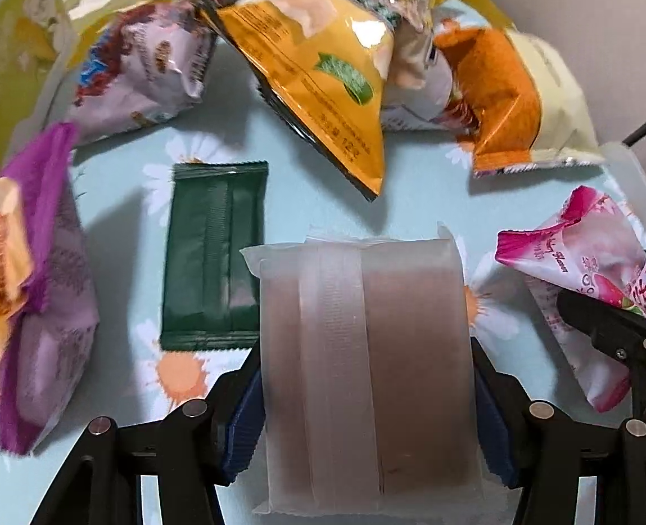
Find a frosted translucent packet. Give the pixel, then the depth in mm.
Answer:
(365,366), 96 mm

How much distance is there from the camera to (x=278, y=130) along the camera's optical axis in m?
0.176

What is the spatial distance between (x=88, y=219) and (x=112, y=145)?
5.1cm

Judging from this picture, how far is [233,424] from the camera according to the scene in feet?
0.248

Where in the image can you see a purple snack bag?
[27, 299]

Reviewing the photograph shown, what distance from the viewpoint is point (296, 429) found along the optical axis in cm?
9.3

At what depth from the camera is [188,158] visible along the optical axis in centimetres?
16.6

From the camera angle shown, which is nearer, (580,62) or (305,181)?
(305,181)

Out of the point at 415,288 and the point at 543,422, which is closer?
the point at 543,422

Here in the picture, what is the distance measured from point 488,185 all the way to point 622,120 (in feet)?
1.989

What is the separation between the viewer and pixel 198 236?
0.493 ft

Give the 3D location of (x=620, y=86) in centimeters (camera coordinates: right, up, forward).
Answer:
(56.6, 34.9, 41.5)

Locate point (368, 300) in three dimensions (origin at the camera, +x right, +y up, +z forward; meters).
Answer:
(0.013, -0.011, 0.101)

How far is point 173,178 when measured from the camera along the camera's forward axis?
162mm

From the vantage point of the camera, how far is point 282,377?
0.098 metres

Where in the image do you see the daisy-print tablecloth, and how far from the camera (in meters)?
(158, 182), 0.160 meters

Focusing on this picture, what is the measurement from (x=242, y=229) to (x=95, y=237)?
0.265ft

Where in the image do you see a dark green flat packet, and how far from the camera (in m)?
(213,259), 0.147 m

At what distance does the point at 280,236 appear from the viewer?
15.5 centimetres

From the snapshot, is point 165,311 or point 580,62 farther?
point 580,62

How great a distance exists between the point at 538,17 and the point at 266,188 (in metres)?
0.834
